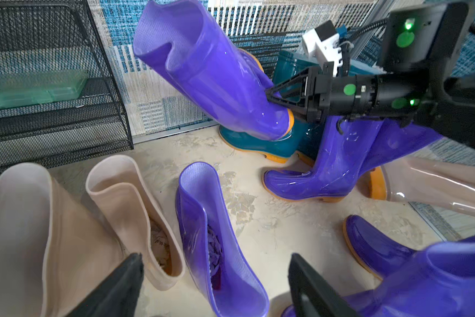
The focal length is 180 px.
Q: If you pan a magnifier upward starting at the photo's bottom edge, which of the glossy purple boot at x=198, y=76 or the beige boot at x=118, y=191 does it pass over first?
A: the beige boot
Q: Assuming x increases rightward, does the beige boot at x=118, y=191 have a smaller x-coordinate than the image's centre pixel?
A: yes
Q: In the camera image, which way should you move to go from the glossy purple boot at x=198, y=76 toward the beige boot at x=118, y=191, right or left?
A: left
